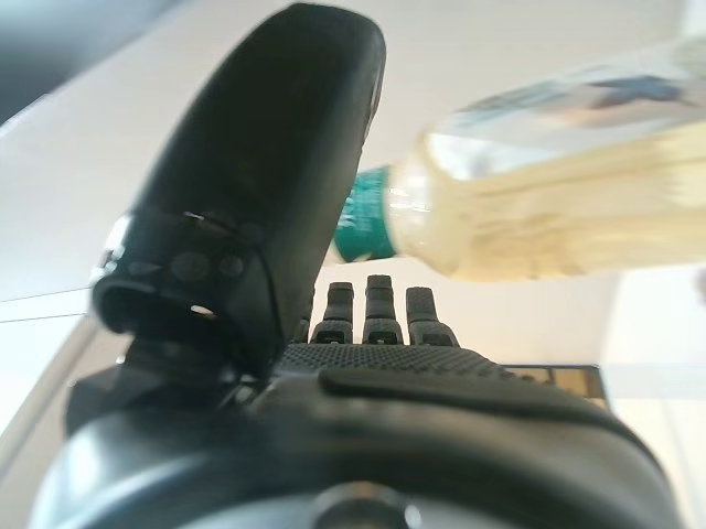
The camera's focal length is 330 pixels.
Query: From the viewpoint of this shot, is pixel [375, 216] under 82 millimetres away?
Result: No.
